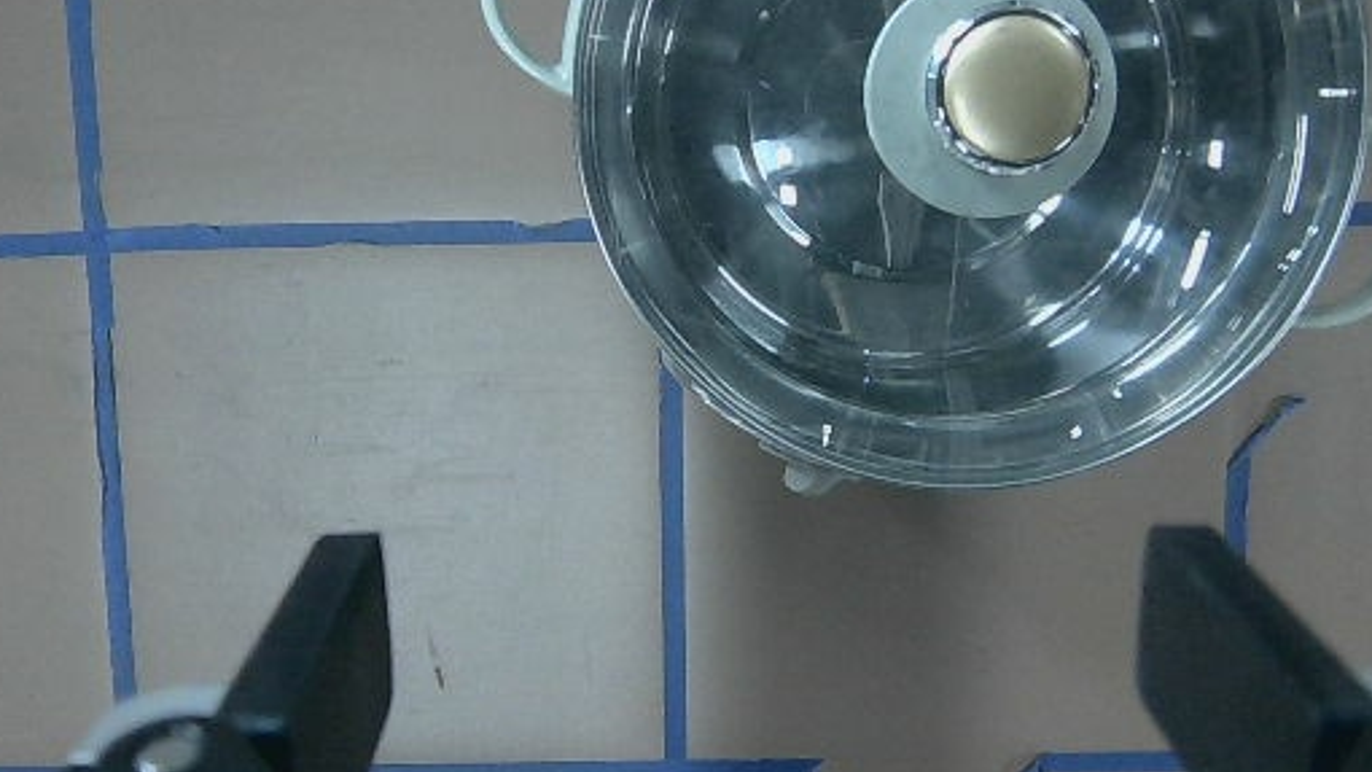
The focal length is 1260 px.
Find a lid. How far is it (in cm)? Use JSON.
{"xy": [975, 36], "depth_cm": 32.0}
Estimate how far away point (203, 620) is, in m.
0.540
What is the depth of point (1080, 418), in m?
0.393
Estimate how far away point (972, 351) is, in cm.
44.1
